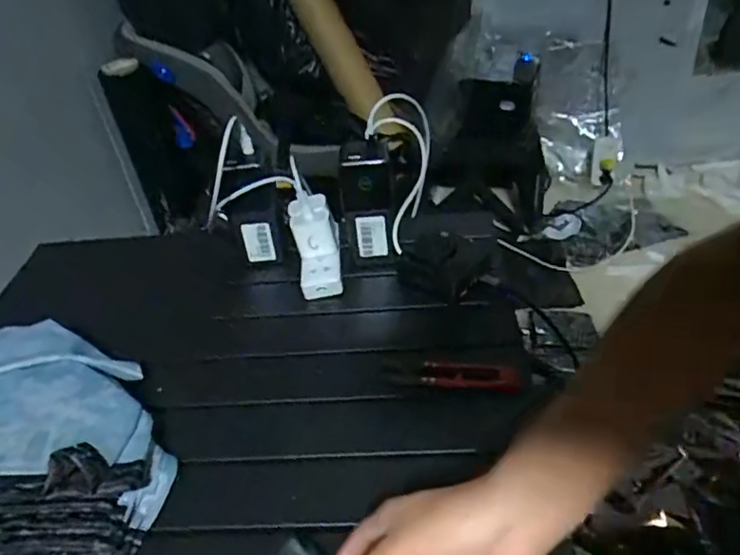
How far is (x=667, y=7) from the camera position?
1.251 metres

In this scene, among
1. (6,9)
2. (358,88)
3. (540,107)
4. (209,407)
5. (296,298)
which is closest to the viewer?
(209,407)

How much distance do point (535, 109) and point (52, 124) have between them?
106.3 centimetres

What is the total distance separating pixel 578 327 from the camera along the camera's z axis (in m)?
1.139

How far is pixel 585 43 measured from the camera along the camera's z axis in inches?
50.52

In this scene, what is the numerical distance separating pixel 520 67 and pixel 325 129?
458mm

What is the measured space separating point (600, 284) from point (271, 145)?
2.499 feet

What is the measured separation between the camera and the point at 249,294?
636mm

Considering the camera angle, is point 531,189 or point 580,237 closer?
point 580,237

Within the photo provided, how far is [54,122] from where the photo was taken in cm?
113.5

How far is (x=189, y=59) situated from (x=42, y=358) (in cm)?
76.4

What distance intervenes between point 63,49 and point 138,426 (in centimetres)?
88.4

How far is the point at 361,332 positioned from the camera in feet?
2.050

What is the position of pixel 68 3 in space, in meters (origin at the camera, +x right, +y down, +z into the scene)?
(-0.544, -0.496, 1.047)

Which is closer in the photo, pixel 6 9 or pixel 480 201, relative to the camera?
pixel 6 9

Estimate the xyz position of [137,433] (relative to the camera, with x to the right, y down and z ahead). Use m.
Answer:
(-0.189, 0.127, 0.469)

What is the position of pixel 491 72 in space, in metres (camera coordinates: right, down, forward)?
(0.249, -0.422, 1.191)

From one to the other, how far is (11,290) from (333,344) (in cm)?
38.6

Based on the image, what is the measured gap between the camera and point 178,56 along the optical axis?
109.5 centimetres

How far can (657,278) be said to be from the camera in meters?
0.368

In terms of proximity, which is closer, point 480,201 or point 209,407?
point 209,407

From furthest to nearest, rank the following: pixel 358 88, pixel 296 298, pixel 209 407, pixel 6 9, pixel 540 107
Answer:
1. pixel 540 107
2. pixel 358 88
3. pixel 6 9
4. pixel 296 298
5. pixel 209 407

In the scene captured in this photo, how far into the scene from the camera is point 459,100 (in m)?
1.270
